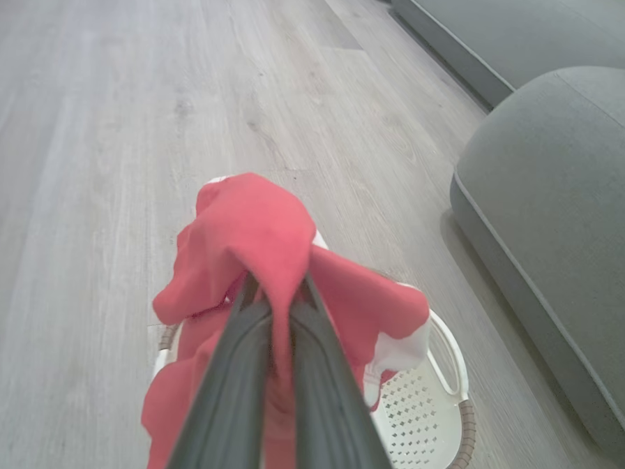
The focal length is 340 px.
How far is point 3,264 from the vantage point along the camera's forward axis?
1.595 feet

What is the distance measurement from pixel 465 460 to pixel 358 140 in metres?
0.714

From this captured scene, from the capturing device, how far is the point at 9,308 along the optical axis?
45.3cm

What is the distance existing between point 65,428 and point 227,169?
0.498m

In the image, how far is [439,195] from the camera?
2.675 feet

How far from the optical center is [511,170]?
554mm

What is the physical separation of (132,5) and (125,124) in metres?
0.696

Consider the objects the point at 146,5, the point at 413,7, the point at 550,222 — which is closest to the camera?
the point at 550,222

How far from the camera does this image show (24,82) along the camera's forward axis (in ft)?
2.425

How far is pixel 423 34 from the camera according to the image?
1351 mm

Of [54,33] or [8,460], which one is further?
[54,33]

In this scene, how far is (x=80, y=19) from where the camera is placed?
3.150ft

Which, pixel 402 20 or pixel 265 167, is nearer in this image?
pixel 265 167

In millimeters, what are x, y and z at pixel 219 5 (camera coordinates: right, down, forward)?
(-359, -884, 1233)

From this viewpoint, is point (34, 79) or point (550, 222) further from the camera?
point (34, 79)

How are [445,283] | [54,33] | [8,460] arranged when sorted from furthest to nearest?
[54,33]
[445,283]
[8,460]

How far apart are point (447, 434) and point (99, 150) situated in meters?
0.760

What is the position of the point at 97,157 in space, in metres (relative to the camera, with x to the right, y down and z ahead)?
(-0.440, -0.157, 0.653)

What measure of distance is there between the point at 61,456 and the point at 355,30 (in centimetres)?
152.9

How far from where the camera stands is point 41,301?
0.471 meters

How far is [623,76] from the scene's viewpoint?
49.0 cm

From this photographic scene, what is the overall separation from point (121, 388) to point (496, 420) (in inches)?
21.15

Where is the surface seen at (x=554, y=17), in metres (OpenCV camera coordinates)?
(0.642, -0.573, 0.884)
